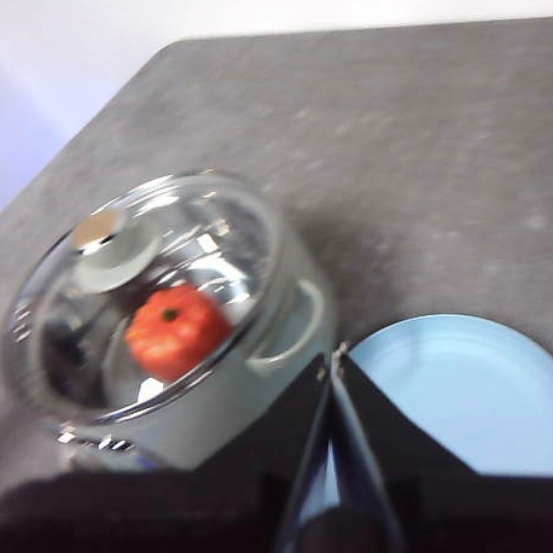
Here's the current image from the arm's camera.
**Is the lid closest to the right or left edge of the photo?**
Left.

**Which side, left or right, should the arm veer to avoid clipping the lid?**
Right.

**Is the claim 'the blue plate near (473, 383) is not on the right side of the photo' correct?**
No.

